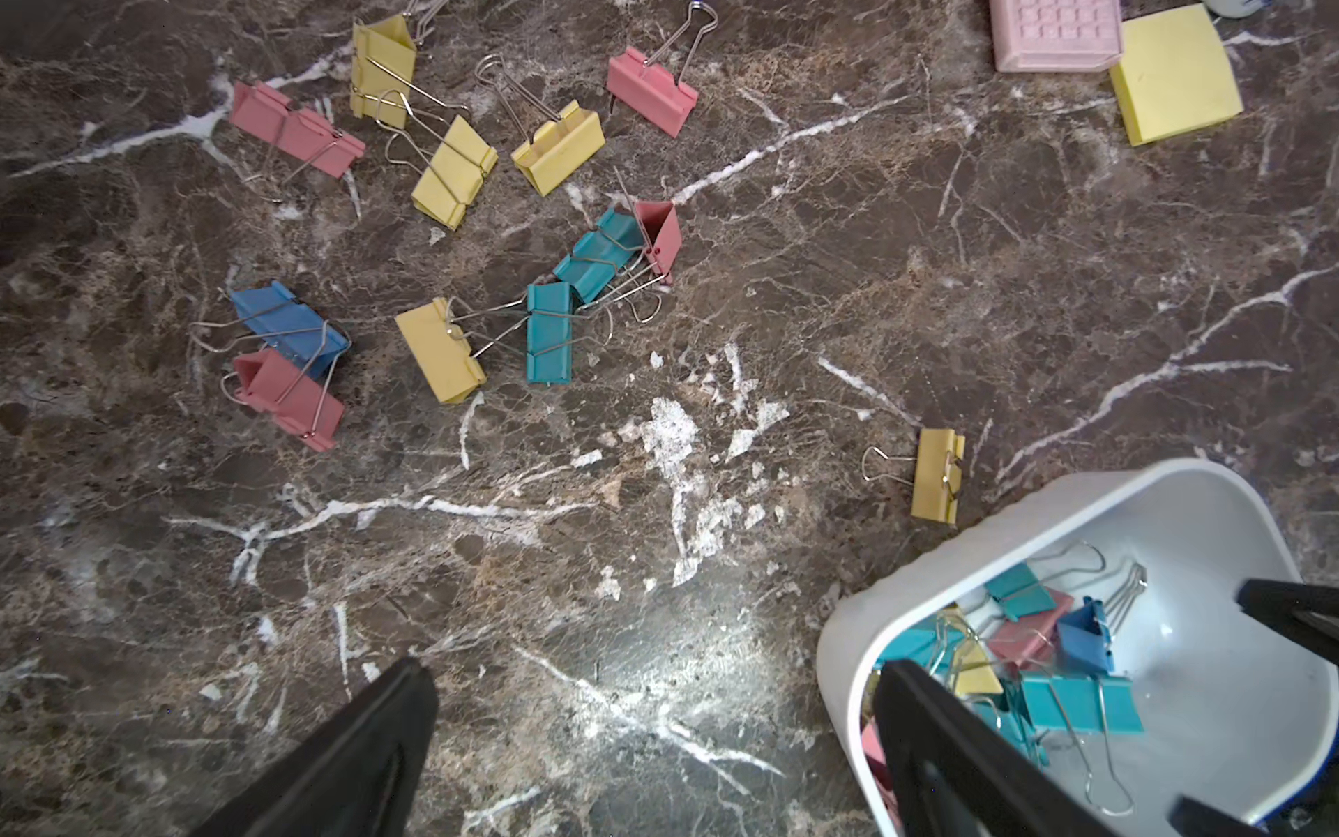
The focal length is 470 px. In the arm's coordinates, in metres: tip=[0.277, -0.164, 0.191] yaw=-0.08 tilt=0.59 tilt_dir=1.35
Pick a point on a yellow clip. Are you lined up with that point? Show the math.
Yellow clip: at (434, 338)
Spot straight below the gripper: (624, 547)
Offset right in the picture ~ -0.104 m
Offset up in the picture ~ 0.108 m
Picture right, in the arm's axes = (cos(yaw), sin(yaw)) = (cos(-0.08), sin(-0.08)) = (0.997, -0.080)
Picture up, in the arm's axes = (-sin(yaw), cos(yaw)) = (0.080, 0.997)
Move = offset right * picture right + offset up * picture up = -0.104 * (0.997, -0.080) + 0.108 * (0.080, 0.997) = (-0.095, 0.116) m
Target = tip + move = (0.277, -0.164) + (-0.095, 0.116) = (0.182, -0.048) m
Length of the move = sqrt((-0.095)**2 + 0.116**2) = 0.150 m
Lined up (within 0.02 m)? 0.150 >= 0.02, so no
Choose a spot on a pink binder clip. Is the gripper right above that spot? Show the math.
Pink binder clip: at (648, 88)
Spot straight below the gripper: (624, 547)
Offset right in the picture ~ 0.011 m
Offset up in the picture ~ 0.250 m
Picture right, in the arm's axes = (cos(yaw), sin(yaw)) = (cos(-0.08), sin(-0.08)) = (0.997, -0.080)
Picture up, in the arm's axes = (-sin(yaw), cos(yaw)) = (0.080, 0.997)
Move = offset right * picture right + offset up * picture up = 0.011 * (0.997, -0.080) + 0.250 * (0.080, 0.997) = (0.031, 0.248) m
Target = tip + move = (0.277, -0.164) + (0.031, 0.248) = (0.308, 0.084) m
Length of the move = sqrt(0.031**2 + 0.248**2) = 0.250 m
Lined up (within 0.02 m)? 0.250 >= 0.02, so no
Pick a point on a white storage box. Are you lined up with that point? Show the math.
White storage box: at (1206, 655)
Spot straight below the gripper: (624, 547)
Offset right in the picture ~ 0.344 m
Offset up in the picture ~ -0.060 m
Picture right, in the arm's axes = (cos(yaw), sin(yaw)) = (cos(-0.08), sin(-0.08)) = (0.997, -0.080)
Picture up, in the arm's axes = (-sin(yaw), cos(yaw)) = (0.080, 0.997)
Move = offset right * picture right + offset up * picture up = 0.344 * (0.997, -0.080) + (-0.060) * (0.080, 0.997) = (0.338, -0.087) m
Target = tip + move = (0.277, -0.164) + (0.338, -0.087) = (0.615, -0.251) m
Length of the move = sqrt(0.338**2 + (-0.087)**2) = 0.349 m
Lined up (within 0.02 m)? 0.349 >= 0.02, so no
